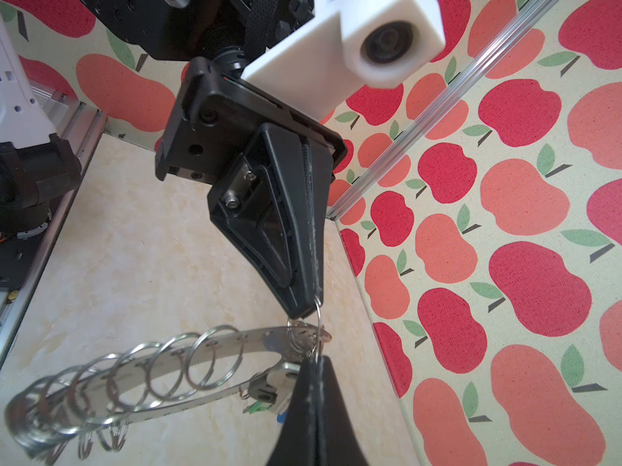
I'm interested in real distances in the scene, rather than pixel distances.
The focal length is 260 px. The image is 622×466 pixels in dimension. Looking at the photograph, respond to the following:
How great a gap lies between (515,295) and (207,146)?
68.3 centimetres

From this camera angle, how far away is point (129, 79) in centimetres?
55.8

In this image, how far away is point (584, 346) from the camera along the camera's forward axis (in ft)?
1.56

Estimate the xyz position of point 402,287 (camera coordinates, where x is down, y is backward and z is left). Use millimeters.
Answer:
(146, -763, -268)

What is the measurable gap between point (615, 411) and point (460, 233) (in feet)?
1.26

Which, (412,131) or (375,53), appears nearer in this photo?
(375,53)

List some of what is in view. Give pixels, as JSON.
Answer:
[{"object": "wire ring", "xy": [308, 335]}]

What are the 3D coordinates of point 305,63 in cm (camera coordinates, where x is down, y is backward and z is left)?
(-7.3, -11.7, 0.2)

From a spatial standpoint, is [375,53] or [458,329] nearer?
[375,53]

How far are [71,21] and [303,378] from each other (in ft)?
2.33

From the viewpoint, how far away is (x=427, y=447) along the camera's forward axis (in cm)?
63.0

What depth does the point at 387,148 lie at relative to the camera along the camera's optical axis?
2.832ft

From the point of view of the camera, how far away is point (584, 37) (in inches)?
21.78

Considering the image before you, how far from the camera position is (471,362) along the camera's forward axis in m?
0.60

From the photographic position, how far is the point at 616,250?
47.0 centimetres

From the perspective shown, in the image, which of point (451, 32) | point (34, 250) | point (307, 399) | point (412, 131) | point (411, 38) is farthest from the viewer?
point (412, 131)

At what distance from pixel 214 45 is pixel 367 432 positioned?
658mm

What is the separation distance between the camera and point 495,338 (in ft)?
1.89
